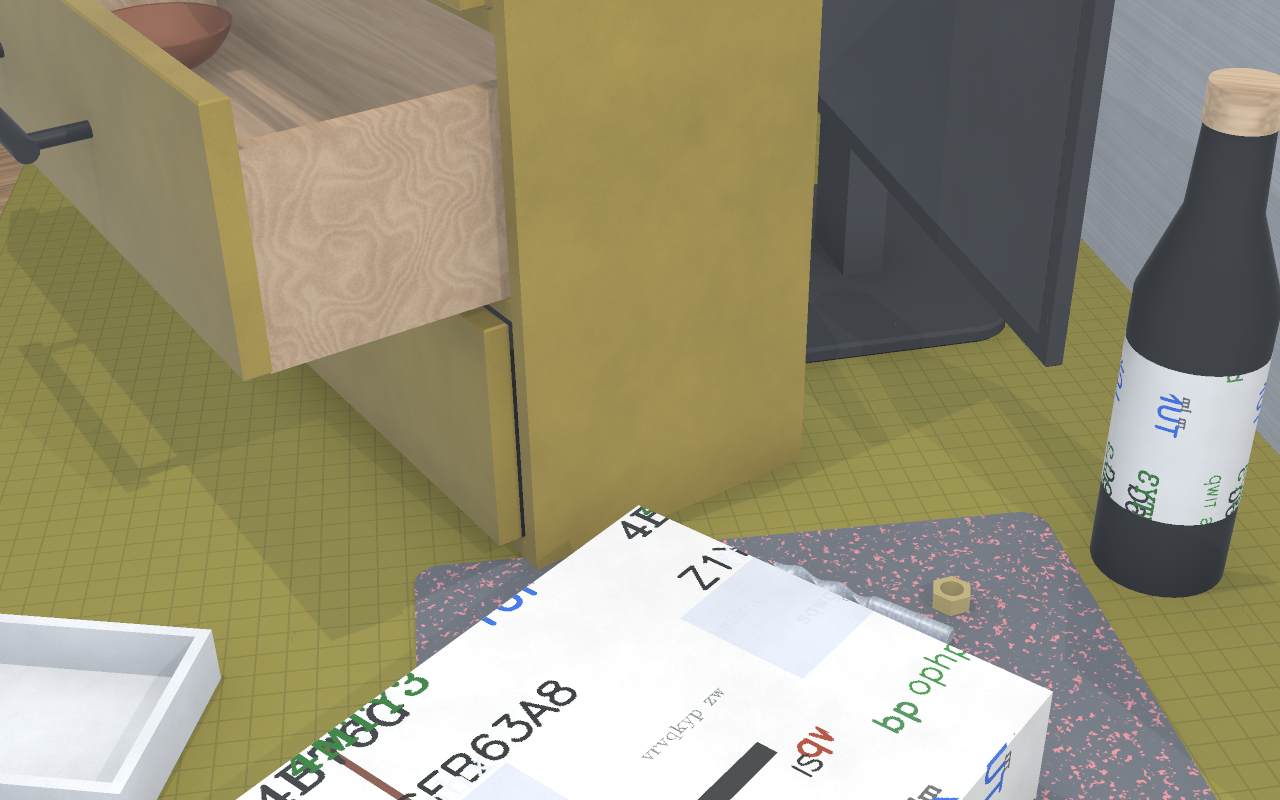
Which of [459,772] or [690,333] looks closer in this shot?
[459,772]

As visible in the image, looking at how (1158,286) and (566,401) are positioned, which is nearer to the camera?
(1158,286)

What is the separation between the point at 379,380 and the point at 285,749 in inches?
8.52

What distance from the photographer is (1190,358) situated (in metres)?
0.650

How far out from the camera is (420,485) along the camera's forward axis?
2.610ft

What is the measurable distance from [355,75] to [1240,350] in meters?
0.464

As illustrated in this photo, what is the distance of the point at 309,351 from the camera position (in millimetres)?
627

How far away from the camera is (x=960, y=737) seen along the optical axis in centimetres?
54.9

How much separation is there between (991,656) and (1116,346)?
0.972 feet

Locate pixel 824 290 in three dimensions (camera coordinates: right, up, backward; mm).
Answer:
(110, 66, -949)

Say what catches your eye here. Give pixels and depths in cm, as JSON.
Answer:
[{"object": "monitor", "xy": [959, 164], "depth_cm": 74.5}, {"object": "nut", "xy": [951, 596], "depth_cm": 69.8}]

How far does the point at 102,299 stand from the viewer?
38.31 inches

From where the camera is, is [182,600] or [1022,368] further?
[1022,368]

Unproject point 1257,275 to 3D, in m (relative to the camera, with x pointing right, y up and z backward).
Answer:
(0.248, 0.050, -0.637)

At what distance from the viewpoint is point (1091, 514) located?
76.7 centimetres

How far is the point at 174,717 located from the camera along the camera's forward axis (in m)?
0.626

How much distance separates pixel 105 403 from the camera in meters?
0.867

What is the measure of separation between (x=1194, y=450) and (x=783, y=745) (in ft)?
0.797
